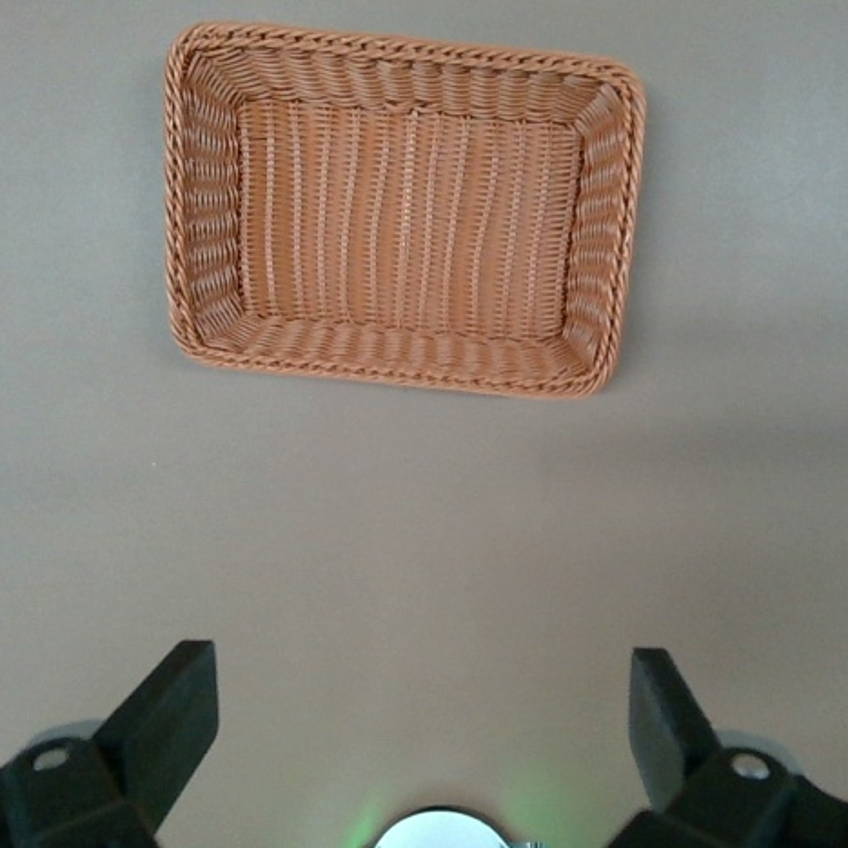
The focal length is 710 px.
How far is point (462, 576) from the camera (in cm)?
64.6
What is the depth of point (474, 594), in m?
0.650
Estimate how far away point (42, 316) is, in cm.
59.7
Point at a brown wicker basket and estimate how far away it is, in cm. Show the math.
Location: (400, 211)
Opposite edges: (168, 188), (632, 233)
Apparent size = sqrt((632 - 168)^2 + (233 - 188)^2) = 466 px
Physical size ≈ 34.3 cm
Distance = focal length * physical size / apparent size = 710 * 34.3 / 466 = 52.3 cm
